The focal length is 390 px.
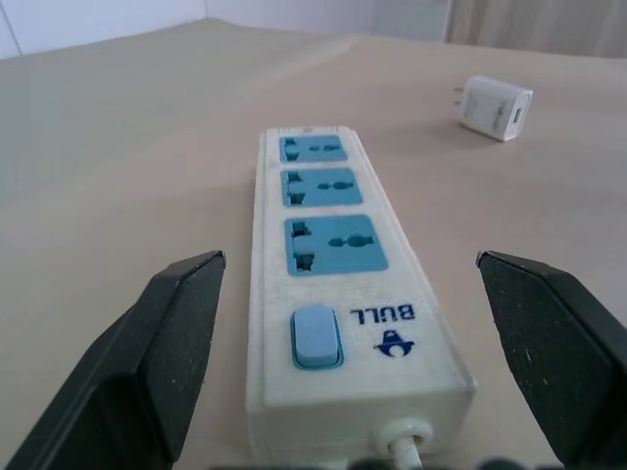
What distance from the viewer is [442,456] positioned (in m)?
0.113

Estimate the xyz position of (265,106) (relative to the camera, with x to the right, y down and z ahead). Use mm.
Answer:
(-44, -119, 351)

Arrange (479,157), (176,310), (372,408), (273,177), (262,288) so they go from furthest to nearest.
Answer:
(479,157) → (273,177) → (262,288) → (372,408) → (176,310)

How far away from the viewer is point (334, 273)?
0.124 m

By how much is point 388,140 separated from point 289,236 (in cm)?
18.3

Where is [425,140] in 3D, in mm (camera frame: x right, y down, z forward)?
(86, -74, 296)

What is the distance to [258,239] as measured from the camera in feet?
0.459

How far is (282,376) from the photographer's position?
0.094 metres

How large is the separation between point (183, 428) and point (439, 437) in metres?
0.068

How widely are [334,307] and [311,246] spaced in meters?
0.031

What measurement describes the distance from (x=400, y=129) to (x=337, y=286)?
0.228 m

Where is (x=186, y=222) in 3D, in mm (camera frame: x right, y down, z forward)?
(-68, -7, 208)

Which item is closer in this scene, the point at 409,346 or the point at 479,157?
the point at 409,346

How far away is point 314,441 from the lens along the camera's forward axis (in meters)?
0.098

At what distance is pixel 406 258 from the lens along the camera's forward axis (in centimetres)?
13.0

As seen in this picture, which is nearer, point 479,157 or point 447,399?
point 447,399

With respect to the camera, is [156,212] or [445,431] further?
[156,212]

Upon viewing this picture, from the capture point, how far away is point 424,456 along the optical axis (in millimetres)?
114

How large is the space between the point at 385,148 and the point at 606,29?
4.073 feet

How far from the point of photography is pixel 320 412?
0.298 ft

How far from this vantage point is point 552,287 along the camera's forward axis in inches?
2.87

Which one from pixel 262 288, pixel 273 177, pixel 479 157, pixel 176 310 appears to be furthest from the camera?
pixel 479 157
